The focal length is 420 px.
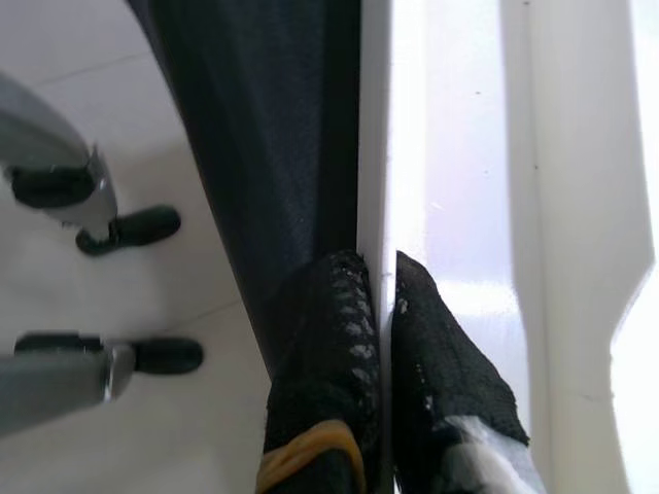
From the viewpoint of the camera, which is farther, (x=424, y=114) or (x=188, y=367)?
(x=188, y=367)

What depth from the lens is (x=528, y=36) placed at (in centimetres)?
17.2

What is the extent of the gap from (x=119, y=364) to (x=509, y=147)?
0.51m

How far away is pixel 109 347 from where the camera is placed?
505 mm

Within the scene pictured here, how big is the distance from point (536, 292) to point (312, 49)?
0.370ft

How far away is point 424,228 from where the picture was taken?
0.14m

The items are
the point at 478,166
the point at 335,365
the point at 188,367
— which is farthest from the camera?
the point at 188,367

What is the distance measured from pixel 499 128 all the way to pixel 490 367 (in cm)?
12.4

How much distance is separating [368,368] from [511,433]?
2.1 cm

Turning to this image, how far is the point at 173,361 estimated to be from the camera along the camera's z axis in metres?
0.67

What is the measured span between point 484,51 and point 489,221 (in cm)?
6.9

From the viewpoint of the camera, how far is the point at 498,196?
0.502ft

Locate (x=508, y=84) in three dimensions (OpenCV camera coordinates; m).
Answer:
(0.072, -0.062, 0.165)

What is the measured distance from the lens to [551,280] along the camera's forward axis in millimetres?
153

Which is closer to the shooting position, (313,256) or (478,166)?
(313,256)

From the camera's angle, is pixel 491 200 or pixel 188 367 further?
pixel 188 367

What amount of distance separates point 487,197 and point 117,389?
0.50 meters

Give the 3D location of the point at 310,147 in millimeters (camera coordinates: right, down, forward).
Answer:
(-5, -26, 119)

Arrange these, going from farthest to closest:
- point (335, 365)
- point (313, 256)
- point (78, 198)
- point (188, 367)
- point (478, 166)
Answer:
point (188, 367)
point (78, 198)
point (478, 166)
point (313, 256)
point (335, 365)

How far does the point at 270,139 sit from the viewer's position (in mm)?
117

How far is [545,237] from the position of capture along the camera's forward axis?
157 mm

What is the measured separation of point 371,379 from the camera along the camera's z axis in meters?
0.06

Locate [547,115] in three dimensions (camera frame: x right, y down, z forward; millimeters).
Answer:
(89, -50, 168)
